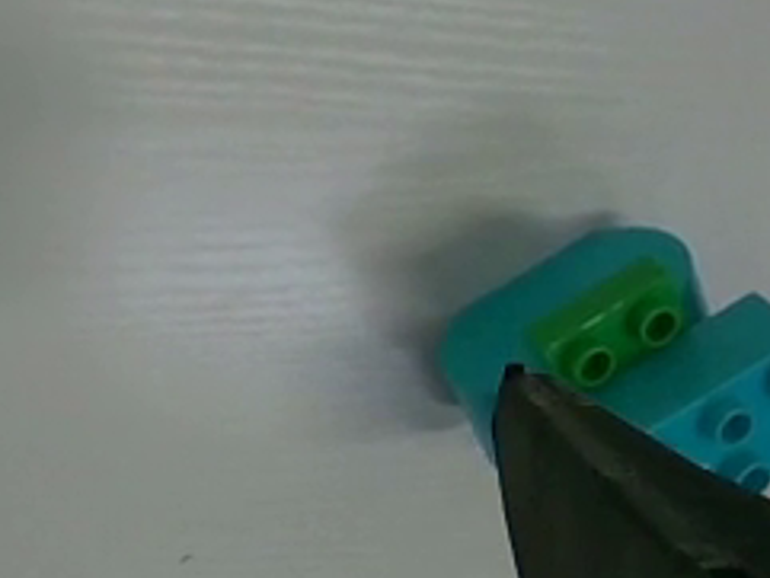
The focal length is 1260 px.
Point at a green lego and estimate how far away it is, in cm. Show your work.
Pixel: (624, 317)
Opposite edges: (590, 292), (634, 363)
Span in the image = √((634 − 590)² + (363 − 292)²) = 84 px
Actual span ≈ 1.7 cm
Depth = focal length × actual span / span in the image = 1260 × 1.7 / 84 = 25.5 cm
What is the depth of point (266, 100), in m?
0.270
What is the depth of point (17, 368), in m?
0.281
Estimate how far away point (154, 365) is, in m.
0.290
